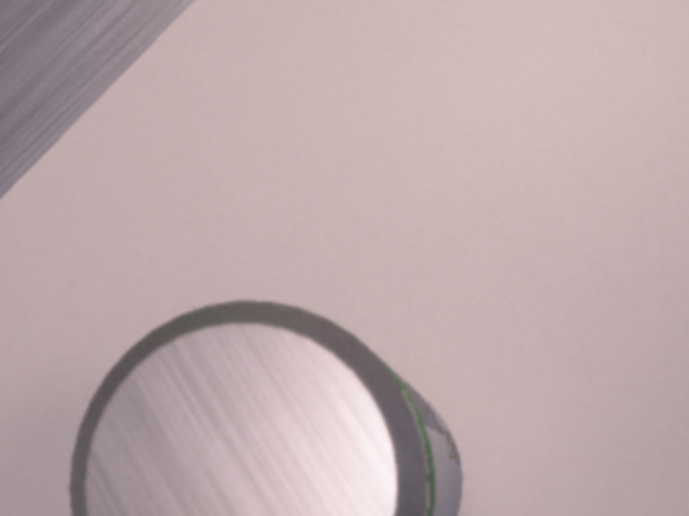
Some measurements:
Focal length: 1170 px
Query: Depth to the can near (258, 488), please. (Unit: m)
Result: approx. 0.165 meters
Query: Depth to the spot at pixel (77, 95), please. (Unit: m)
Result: approx. 0.326 meters
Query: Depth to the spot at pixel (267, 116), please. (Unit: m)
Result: approx. 0.317 meters
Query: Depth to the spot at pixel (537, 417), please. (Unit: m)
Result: approx. 0.293 meters
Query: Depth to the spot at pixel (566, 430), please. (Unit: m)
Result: approx. 0.291 meters
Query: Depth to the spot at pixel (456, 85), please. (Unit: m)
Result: approx. 0.311 meters
